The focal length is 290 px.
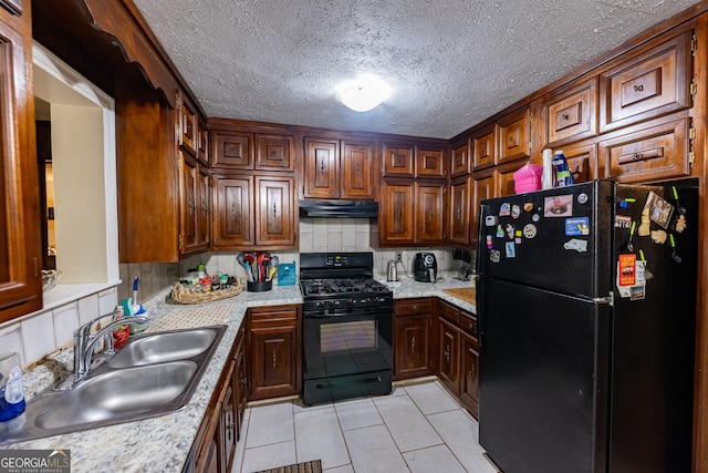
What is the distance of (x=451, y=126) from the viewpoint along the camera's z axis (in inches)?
99.6

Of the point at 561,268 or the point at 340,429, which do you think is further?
the point at 340,429

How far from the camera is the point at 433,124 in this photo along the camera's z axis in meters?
2.47

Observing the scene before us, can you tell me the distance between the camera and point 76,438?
2.61ft

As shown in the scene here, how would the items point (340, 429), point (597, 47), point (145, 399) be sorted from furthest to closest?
point (340, 429), point (597, 47), point (145, 399)

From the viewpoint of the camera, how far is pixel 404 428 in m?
2.03

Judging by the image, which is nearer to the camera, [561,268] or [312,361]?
[561,268]

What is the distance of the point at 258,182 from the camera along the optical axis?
250 centimetres

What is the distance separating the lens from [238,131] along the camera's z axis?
2.43 m

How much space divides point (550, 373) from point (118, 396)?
73.7 inches

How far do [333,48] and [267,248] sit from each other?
1.68 metres

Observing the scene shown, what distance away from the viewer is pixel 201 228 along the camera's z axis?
7.15ft

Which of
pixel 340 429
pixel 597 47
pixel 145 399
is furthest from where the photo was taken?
pixel 340 429

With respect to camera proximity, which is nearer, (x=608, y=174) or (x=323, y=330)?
(x=608, y=174)

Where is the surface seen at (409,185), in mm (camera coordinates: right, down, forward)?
(550, -501, 2809)

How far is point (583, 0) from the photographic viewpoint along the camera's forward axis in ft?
3.71

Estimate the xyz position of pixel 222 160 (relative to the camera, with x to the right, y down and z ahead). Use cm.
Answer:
(-110, -64, 241)

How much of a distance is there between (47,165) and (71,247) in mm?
460

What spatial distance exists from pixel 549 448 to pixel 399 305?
4.27ft

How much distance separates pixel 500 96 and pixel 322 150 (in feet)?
4.76

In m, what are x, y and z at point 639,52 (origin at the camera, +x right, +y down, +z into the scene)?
(1.35, -0.87, 1.35)

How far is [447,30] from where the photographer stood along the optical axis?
1.30m

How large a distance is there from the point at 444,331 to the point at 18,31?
2703 mm
